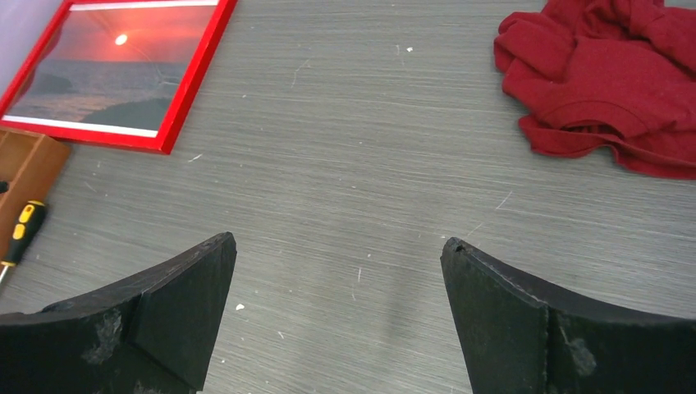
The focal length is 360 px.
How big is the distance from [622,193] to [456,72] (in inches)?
9.55

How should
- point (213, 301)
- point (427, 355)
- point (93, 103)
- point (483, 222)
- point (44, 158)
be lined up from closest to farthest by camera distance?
1. point (213, 301)
2. point (427, 355)
3. point (483, 222)
4. point (44, 158)
5. point (93, 103)

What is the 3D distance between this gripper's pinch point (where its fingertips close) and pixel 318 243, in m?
0.293

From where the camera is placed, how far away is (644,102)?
0.350m

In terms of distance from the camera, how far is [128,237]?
1.686 ft

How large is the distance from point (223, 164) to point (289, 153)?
10.3 centimetres

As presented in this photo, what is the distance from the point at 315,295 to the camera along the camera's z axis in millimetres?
417

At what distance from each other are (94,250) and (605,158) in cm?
68.3

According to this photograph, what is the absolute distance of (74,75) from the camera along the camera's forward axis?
0.676 m

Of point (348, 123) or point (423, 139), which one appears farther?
point (348, 123)

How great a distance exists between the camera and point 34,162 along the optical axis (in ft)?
1.847

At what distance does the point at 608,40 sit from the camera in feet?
1.238

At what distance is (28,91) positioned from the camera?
0.695 m

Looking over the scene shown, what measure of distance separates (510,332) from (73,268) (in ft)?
2.031

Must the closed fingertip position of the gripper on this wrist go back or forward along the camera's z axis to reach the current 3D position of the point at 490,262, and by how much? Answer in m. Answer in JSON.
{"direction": "back", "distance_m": 0.038}

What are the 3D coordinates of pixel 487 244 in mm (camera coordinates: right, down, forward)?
(159, 47, 390)

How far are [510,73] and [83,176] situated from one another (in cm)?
66.1

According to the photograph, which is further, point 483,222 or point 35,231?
point 35,231

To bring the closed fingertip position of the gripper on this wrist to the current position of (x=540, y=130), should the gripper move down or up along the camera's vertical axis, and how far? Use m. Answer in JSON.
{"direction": "up", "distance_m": 0.096}

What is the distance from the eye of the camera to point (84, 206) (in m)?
0.558

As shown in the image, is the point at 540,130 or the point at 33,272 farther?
the point at 33,272

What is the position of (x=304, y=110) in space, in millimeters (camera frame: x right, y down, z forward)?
(-58, -133, 518)

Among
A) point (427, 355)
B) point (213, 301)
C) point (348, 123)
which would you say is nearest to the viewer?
point (213, 301)

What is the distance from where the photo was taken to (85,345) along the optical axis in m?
0.065

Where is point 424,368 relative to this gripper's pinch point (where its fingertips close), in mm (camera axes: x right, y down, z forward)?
(86, 153, 212)

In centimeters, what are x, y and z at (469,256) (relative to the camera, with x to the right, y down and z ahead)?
(4.2, 1.9, 11.9)

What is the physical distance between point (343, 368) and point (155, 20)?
27.50 inches
